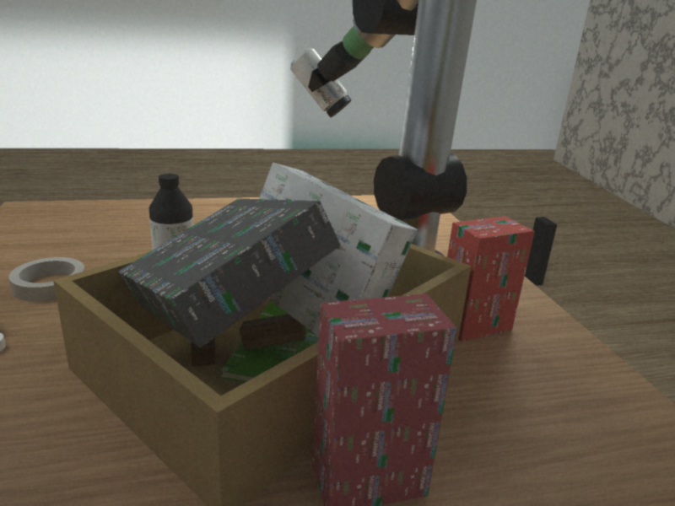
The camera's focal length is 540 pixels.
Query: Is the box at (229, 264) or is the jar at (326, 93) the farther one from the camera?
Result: jar
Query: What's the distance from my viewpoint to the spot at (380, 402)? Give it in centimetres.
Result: 44
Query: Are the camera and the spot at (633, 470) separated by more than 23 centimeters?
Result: Yes
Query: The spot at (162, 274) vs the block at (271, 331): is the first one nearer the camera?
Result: Yes
